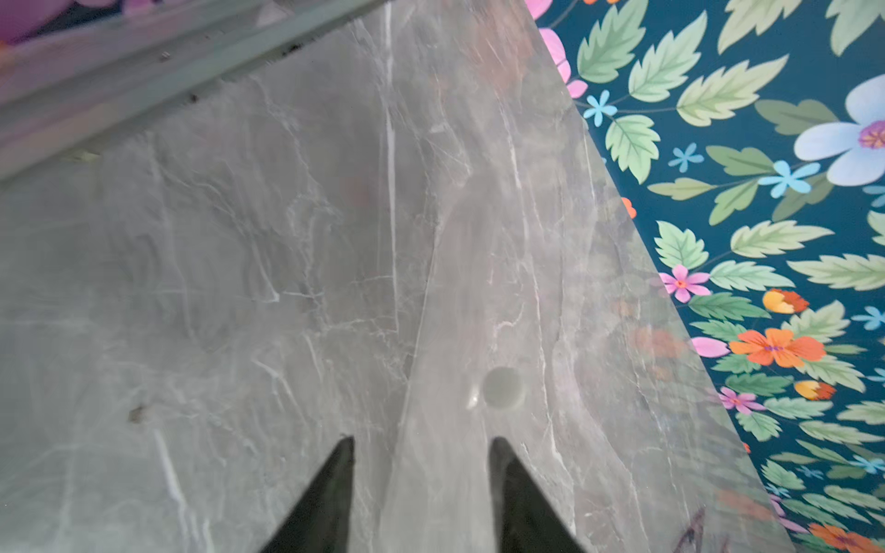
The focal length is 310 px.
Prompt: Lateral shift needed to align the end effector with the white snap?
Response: 5.4 centimeters to the right or so.

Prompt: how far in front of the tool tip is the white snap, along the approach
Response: Approximately 10.9 centimeters.

